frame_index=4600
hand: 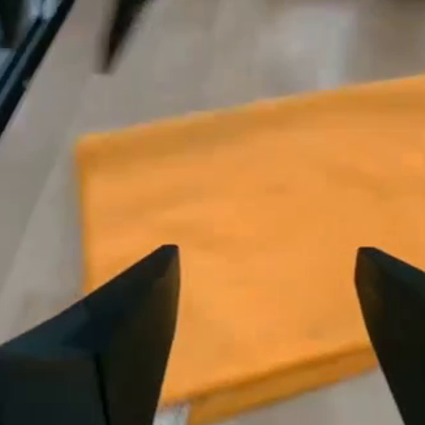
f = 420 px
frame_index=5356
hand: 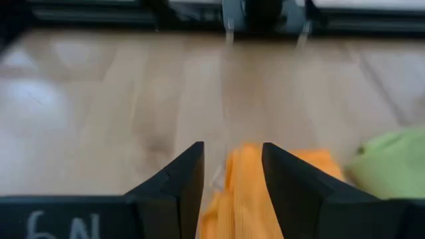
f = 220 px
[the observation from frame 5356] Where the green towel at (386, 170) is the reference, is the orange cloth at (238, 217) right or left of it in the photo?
Left.
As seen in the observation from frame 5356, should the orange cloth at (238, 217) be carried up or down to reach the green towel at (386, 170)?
Up.
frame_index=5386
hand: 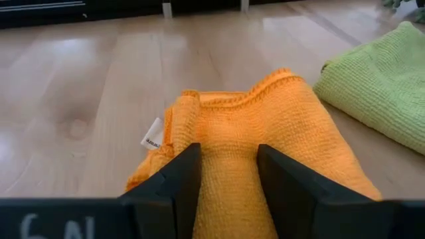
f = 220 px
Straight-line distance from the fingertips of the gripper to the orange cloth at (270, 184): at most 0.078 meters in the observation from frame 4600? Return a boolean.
False
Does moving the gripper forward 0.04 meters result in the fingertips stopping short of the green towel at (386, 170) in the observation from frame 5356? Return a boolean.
True
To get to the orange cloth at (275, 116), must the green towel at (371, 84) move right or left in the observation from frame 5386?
Left.
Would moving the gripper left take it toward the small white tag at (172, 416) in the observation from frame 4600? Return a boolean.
True
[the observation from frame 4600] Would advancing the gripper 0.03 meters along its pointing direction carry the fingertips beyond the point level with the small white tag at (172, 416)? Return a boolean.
False
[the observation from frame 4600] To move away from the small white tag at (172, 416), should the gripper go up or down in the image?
Up.
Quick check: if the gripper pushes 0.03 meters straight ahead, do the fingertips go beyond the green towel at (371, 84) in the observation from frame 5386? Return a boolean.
False
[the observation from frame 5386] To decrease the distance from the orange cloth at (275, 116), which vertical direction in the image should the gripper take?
Up.
